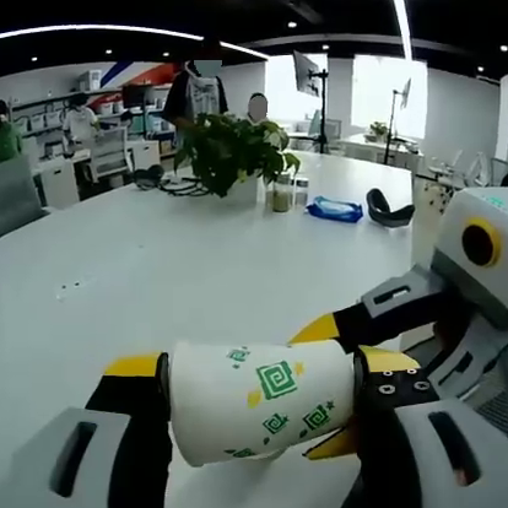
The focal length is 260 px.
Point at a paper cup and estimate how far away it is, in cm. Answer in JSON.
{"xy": [246, 400], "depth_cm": 8.9}
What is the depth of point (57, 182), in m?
2.066
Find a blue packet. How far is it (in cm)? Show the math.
Pixel: (324, 207)
Edge pixels: (310, 205), (363, 215)
Span in the image = √((363 − 310)² + (215 − 205)²) = 54 px
Real span ≈ 17.3 cm
Depth = focal length × real span ÷ span in the image = 260 × 17.3 ÷ 54 = 83.3 cm
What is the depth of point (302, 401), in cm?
9.2
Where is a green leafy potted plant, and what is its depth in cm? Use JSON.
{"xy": [226, 149], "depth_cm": 72.0}
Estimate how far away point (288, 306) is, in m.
0.444
